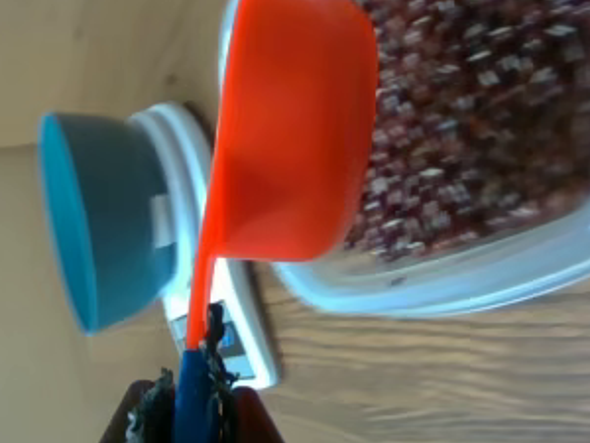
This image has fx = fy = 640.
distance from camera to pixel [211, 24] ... 41.6 cm
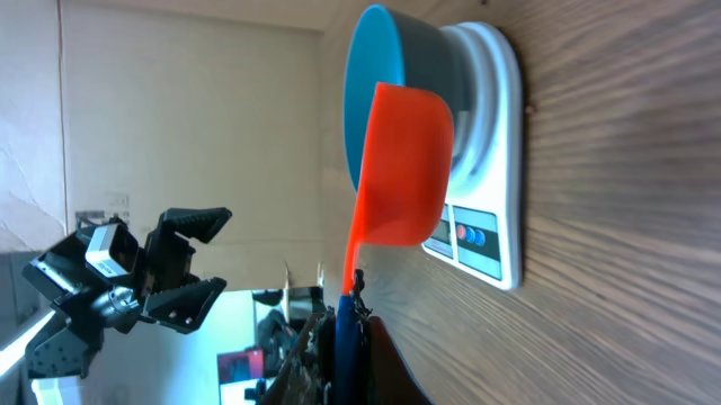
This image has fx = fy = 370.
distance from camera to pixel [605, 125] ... 21.3 cm
